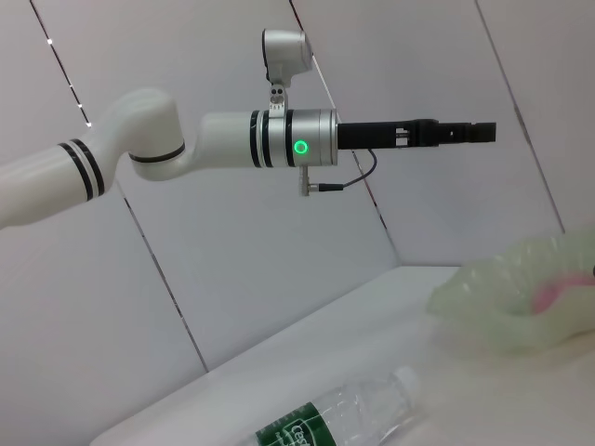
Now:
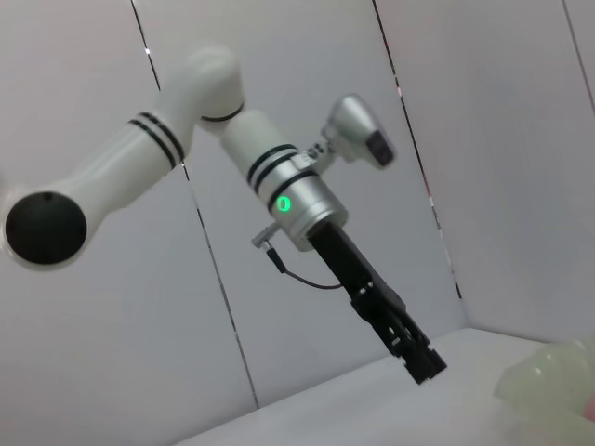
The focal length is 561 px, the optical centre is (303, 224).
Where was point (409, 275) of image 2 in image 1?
[339, 223]
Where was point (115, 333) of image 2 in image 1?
[48, 318]
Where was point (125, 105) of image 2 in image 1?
[23, 81]
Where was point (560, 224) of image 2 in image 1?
[470, 150]
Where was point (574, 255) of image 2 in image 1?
[486, 178]
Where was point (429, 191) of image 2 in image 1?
hidden
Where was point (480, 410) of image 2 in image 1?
[417, 332]
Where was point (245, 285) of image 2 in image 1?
[178, 253]
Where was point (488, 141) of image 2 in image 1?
[396, 80]
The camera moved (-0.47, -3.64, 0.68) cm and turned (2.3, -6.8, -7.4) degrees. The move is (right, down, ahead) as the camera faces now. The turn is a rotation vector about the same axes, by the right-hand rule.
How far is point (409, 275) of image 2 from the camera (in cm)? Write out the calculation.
In image 1: (339, 223)
Lens distortion: small
Without the rotation = (339, 223) rotated by (-2.3, 6.8, 7.4) degrees = (405, 255)
Disparity in y = 255 - 275 = -20 px
Pixels from centre = 255 - 224 = 31 px
Depth = (focal length * move down - pixels from centre * move ahead) / disparity = (561 * (-3.64) - 31 * 0.68) / (-20) = (-2042.04 - 21.08) / (-20) = -2063.12 / (-20) = 103.2 cm
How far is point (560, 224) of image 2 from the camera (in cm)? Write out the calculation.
In image 1: (470, 150)
Lens distortion: small
Without the rotation = (470, 150) rotated by (-2.3, 6.8, 7.4) degrees = (552, 197)
Disparity in y = 197 - 224 = -27 px
Pixels from centre = 197 - 224 = -27 px
Depth = (focal length * move down - pixels from centre * move ahead) / disparity = (561 * (-3.64) - (-27) * 0.68) / (-27) = (-2042.04 - (-18.36)) / (-27) = -2023.68 / (-27) = 75.0 cm
